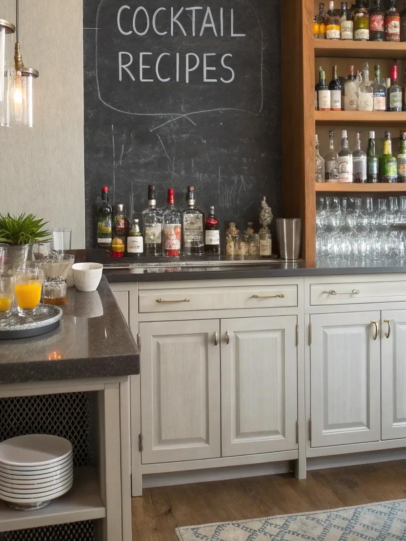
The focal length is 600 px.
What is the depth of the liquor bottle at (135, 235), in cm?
319.9
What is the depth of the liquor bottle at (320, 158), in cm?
338.7
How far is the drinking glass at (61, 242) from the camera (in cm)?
222.9
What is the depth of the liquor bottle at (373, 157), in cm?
338.5
